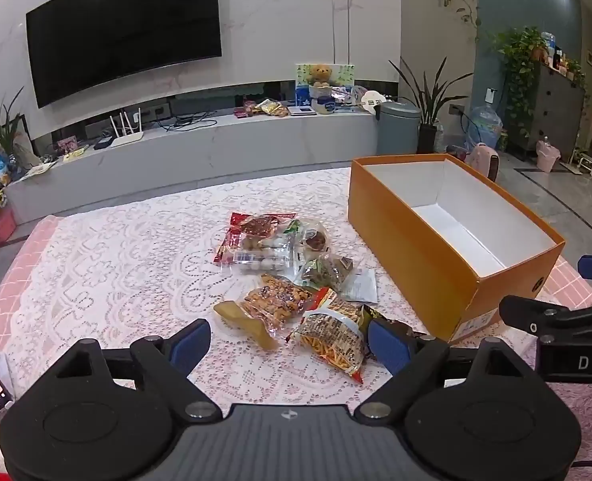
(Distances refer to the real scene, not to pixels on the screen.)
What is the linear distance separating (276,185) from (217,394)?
1.561ft

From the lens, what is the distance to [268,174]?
172.8 centimetres

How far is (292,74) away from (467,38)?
1.48m

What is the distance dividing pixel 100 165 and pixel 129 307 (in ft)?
4.86

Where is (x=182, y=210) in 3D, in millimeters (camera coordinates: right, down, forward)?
(-235, -65, 588)

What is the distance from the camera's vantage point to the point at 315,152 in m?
1.73

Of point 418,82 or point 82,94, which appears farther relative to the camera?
point 418,82

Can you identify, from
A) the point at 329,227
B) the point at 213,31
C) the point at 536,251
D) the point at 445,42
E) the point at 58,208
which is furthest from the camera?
the point at 445,42

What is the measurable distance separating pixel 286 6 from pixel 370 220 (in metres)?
1.65

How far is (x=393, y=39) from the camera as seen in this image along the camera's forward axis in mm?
1614

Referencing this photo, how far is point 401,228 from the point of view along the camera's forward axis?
14.32 inches

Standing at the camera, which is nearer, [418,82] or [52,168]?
[52,168]

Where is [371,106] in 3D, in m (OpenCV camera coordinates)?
(0.463, -0.817, 1.644)

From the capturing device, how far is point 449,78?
5.988 feet

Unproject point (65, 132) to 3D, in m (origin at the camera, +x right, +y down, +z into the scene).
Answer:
(-1.544, -0.754, 1.465)

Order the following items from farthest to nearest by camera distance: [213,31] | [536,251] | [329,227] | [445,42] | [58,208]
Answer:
[445,42], [58,208], [213,31], [329,227], [536,251]

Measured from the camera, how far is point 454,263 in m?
0.27

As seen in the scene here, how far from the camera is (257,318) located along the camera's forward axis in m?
0.34

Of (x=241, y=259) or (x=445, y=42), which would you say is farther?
(x=445, y=42)

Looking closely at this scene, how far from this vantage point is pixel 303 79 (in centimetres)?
166.7

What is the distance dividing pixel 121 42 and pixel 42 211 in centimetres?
117.7

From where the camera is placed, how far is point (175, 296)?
1.291 feet

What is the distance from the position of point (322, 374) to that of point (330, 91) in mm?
1730
